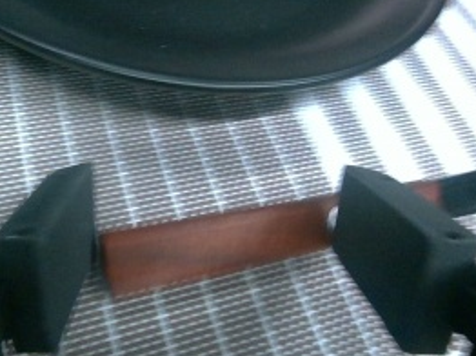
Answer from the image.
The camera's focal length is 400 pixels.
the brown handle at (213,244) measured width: 1.5 centimeters
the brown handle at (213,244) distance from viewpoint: 10.0 centimeters
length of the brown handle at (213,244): 5.6 centimeters
